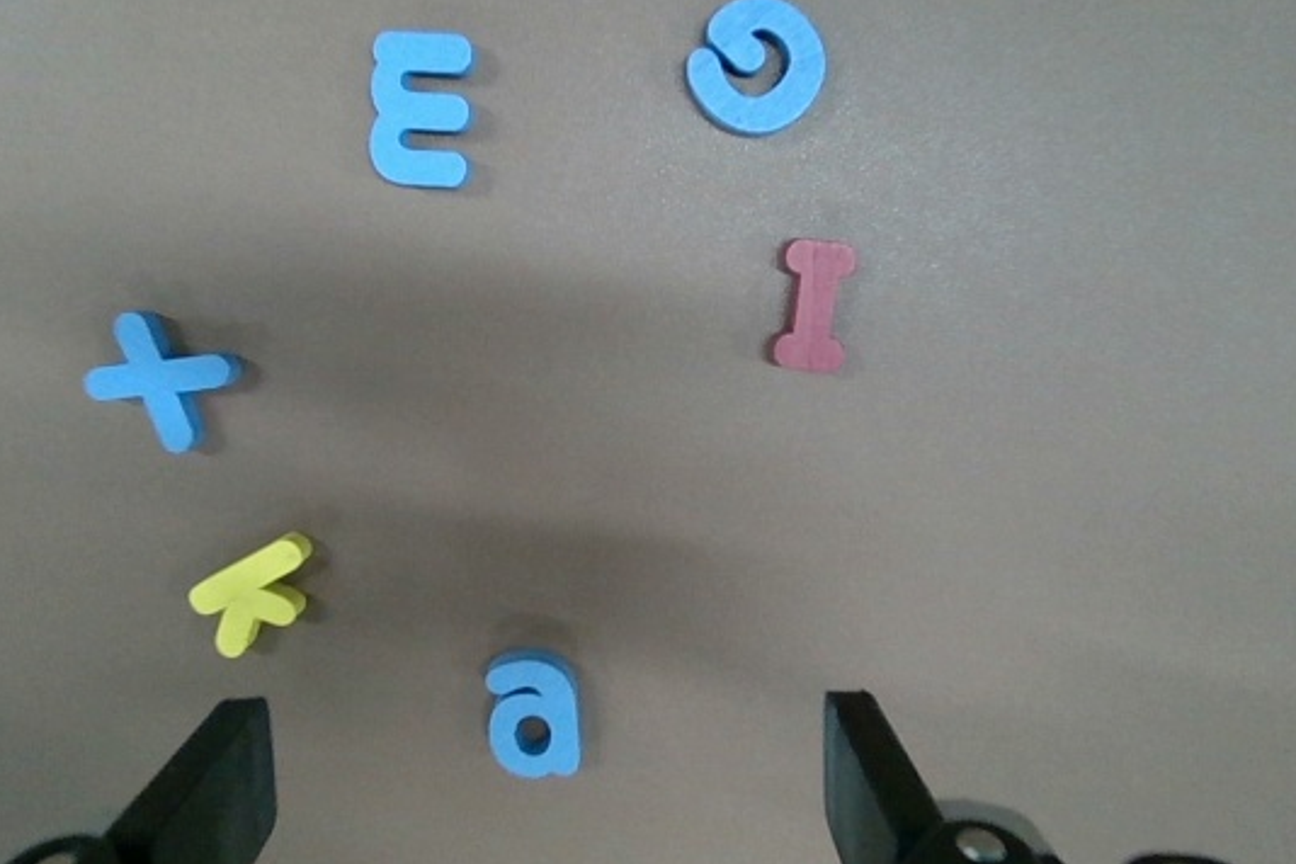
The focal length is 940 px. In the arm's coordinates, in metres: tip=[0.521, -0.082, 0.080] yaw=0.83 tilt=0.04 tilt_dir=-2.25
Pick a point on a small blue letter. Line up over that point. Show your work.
Small blue letter: pixel (535, 680)
Going straight down, the gripper lands at: (582, 556)
Gap right in the picture ~ -0.012 m
Gap up in the picture ~ -0.031 m
Picture right, in the arm's axes = (cos(yaw), sin(yaw)) = (cos(0.83), sin(0.83)) = (0.675, 0.738)
Picture up, in the arm's axes = (-sin(yaw), cos(yaw)) = (-0.738, 0.675)
Move = gap right * picture right + gap up * picture up = -0.012 * (0.675, 0.738) + (-0.031) * (-0.738, 0.675) = (0.015, -0.030) m
Target = tip + move = (0.521, -0.082) + (0.015, -0.030) = (0.536, -0.112) m
Length of the move = sqrt(0.015**2 + (-0.030)**2) = 0.034 m
Lined up before moving (within 0.02 m)? 0.034 >= 0.02, so no
